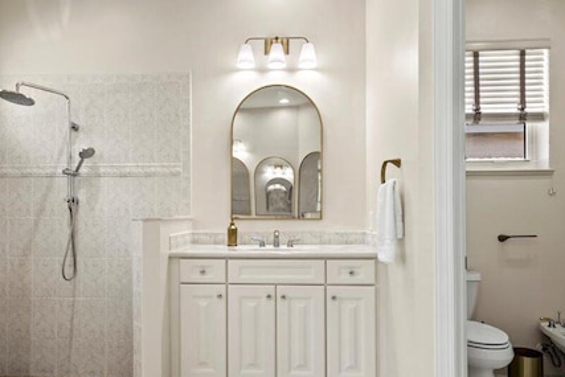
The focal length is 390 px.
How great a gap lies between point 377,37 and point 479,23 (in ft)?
2.71

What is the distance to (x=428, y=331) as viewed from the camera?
1.67 m

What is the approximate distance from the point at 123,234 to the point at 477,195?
249cm

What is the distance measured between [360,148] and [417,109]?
1063 millimetres

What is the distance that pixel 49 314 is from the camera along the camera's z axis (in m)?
2.62

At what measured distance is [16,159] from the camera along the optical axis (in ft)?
8.90

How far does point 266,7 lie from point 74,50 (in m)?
1.44

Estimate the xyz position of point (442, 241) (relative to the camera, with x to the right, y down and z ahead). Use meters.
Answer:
(0.65, 0.22, 1.63)

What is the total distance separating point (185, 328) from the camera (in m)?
2.27

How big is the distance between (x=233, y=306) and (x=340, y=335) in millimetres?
657

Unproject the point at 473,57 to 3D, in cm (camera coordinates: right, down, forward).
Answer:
(132, -90, 291)

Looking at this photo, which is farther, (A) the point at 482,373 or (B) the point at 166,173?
(B) the point at 166,173

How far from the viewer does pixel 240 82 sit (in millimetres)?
2907

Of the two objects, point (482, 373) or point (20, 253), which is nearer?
point (482, 373)

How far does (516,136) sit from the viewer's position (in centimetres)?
294

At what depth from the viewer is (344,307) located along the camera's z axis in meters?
2.29

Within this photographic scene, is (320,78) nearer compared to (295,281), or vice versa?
(295,281)

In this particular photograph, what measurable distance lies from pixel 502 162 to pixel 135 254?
2552 millimetres

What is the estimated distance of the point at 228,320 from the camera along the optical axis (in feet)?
7.47

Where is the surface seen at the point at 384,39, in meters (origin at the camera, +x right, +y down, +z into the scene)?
(0.60, -0.88, 2.46)

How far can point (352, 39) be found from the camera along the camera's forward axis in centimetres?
294
